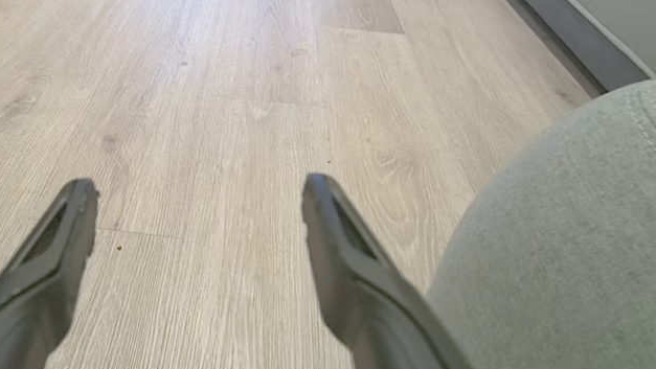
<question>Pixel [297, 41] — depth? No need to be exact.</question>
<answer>102 cm.</answer>
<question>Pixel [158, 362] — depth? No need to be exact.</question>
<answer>49 cm.</answer>
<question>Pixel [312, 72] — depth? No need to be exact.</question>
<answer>94 cm.</answer>
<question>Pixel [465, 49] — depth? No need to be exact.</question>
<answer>109 cm.</answer>
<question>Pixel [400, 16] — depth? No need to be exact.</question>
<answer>118 cm.</answer>
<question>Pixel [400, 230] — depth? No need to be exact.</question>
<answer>68 cm.</answer>
